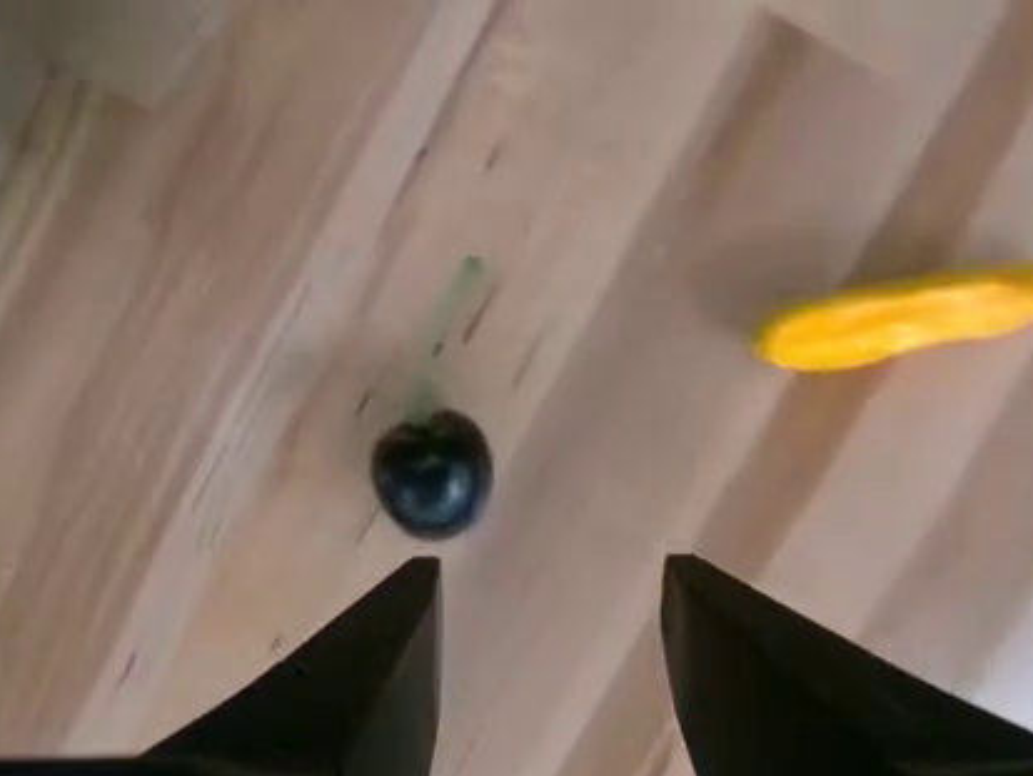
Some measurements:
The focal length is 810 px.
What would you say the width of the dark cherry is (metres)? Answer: 0.023 m
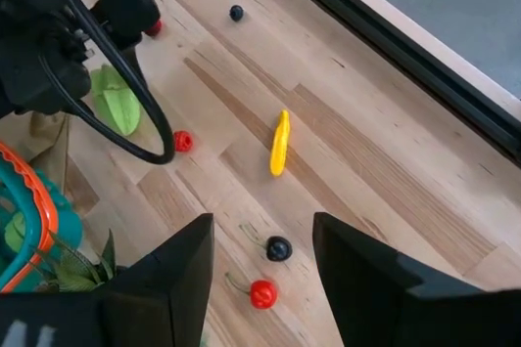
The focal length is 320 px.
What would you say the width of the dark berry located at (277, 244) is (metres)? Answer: 0.023 m
